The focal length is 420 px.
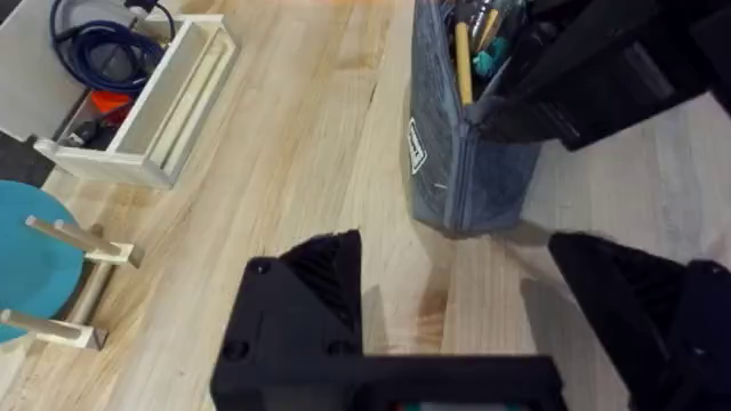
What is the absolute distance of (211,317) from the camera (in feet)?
1.026

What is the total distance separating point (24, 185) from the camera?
302 mm

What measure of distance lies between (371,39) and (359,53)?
0.070 feet

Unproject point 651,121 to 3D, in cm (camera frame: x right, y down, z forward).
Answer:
(22.2, -6.8, 31.9)

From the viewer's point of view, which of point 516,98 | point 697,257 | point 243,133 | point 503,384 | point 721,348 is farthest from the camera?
point 243,133

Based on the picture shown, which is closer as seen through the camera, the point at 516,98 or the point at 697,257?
the point at 516,98

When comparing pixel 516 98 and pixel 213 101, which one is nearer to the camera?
pixel 516 98

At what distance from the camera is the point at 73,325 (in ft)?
1.019

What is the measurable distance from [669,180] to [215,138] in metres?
0.377

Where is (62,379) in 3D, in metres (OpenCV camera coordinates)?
(-0.226, 0.128, 0.312)

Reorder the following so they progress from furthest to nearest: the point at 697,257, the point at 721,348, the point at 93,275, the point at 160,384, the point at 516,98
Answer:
1. the point at 93,275
2. the point at 160,384
3. the point at 697,257
4. the point at 516,98
5. the point at 721,348

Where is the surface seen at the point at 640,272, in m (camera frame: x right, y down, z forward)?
(0.108, 0.024, 0.161)

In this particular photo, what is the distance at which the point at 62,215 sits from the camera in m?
0.326

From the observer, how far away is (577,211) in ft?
0.974

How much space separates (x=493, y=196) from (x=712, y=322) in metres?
0.147

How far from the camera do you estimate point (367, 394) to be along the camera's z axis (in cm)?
10.3

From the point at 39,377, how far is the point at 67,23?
0.307 m

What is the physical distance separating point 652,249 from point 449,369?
0.246 m

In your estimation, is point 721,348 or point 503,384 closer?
point 503,384

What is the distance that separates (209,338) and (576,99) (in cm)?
27.9

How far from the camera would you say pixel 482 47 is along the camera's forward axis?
343 mm

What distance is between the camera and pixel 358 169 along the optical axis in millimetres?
350

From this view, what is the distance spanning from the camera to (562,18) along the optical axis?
0.207 metres
